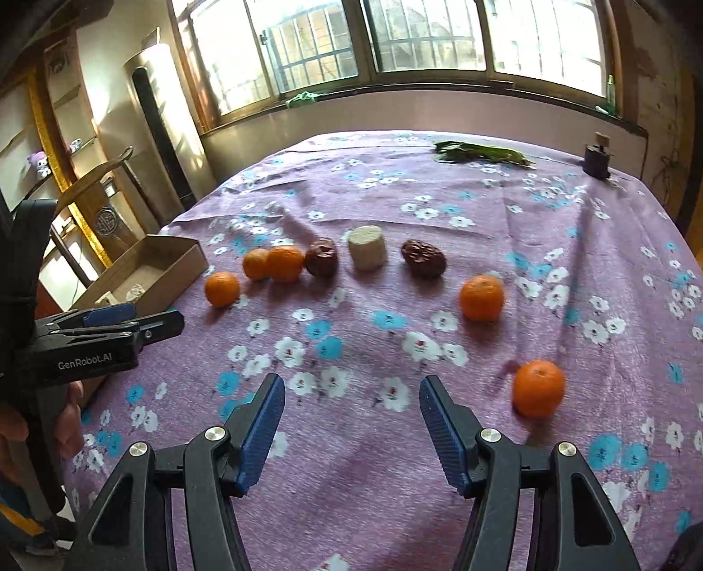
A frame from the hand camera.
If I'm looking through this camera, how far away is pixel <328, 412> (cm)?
15.6
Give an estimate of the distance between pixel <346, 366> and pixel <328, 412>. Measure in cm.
3.2
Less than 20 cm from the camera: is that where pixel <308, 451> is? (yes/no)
yes
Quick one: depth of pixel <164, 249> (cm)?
36.6
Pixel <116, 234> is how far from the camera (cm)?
67.4
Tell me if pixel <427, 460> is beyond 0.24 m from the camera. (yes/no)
no
